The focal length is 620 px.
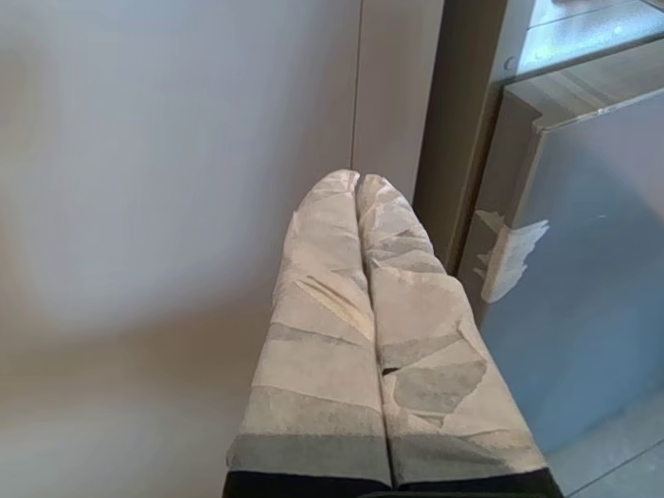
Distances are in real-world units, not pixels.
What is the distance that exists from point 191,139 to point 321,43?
10.2 centimetres

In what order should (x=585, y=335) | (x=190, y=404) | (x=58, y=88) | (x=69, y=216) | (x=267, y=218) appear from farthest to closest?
(x=585, y=335), (x=190, y=404), (x=267, y=218), (x=69, y=216), (x=58, y=88)

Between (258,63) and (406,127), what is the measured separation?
152 mm

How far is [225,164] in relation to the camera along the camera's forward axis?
41.3 cm

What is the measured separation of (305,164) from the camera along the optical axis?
1.483 ft

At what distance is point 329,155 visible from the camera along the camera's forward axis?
1.507ft

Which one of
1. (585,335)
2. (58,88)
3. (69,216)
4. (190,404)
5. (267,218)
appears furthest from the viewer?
(585,335)

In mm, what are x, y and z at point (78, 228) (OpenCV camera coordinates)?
(-163, -13, 386)

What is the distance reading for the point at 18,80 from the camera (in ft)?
1.000

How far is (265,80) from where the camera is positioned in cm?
38.4

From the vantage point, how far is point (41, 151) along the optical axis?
1.107ft

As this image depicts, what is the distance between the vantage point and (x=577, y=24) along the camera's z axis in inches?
18.65

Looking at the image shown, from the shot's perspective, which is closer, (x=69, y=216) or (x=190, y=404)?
(x=69, y=216)

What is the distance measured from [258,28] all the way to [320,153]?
0.388 feet

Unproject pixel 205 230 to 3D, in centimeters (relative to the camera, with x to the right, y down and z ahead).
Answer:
(-9.4, -1.4, 44.5)

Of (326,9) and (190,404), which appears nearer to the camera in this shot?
(326,9)

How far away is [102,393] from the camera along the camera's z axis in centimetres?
51.0

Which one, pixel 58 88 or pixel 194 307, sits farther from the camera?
pixel 194 307

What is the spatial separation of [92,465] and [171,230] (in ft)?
0.940

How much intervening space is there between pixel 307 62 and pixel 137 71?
0.110 meters

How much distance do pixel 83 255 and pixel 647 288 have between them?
639 mm

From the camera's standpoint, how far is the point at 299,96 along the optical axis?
407mm

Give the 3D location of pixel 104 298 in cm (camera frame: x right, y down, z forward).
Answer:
(-16.5, 3.6, 43.9)
